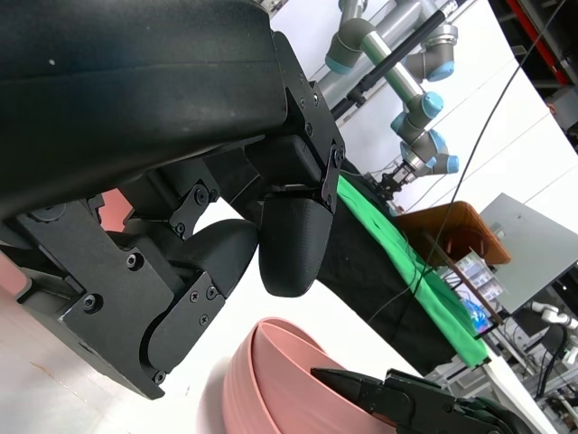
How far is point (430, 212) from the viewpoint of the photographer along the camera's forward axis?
1.09 metres

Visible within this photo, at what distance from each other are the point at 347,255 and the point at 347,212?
0.346 ft

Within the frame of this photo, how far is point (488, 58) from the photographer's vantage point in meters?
1.82

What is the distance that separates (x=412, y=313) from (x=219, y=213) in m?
0.64

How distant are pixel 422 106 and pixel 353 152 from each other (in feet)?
2.37

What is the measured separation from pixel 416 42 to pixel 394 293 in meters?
0.61

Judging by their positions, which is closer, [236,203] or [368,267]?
[236,203]

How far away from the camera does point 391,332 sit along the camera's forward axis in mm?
925

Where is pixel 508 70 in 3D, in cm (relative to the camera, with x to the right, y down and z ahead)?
(111.7, -75.9, 184.4)

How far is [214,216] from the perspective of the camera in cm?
46.9

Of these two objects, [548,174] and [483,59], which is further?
[548,174]

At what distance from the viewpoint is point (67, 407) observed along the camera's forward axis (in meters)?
0.18

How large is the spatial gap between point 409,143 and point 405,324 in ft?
2.12

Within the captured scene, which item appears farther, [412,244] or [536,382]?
[536,382]

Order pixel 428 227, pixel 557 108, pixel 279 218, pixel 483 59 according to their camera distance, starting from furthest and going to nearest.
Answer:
pixel 557 108
pixel 483 59
pixel 428 227
pixel 279 218

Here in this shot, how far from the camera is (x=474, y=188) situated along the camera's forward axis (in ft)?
6.66

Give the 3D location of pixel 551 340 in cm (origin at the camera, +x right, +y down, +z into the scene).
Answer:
(172.2, 82.8, 237.3)

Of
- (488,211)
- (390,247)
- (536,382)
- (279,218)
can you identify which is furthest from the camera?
(536,382)

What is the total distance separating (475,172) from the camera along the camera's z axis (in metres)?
2.00

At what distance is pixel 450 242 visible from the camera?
1.06 m

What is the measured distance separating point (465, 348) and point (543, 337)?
6.969 feet

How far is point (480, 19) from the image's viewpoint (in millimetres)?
1755

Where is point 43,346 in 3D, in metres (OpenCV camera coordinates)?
(-0.134, 0.069, 0.189)
